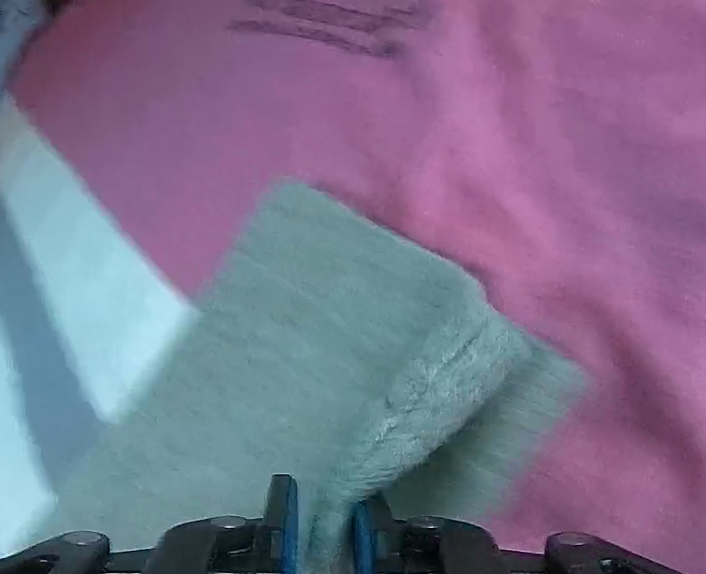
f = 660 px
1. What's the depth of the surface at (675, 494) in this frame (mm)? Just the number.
134
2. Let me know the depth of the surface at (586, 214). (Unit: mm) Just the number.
181
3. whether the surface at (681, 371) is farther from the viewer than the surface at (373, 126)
No.
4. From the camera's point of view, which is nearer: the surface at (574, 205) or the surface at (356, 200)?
surface at (574, 205)
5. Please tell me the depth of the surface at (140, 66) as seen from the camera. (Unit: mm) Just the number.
437
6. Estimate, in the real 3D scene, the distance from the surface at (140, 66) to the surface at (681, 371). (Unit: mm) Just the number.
412
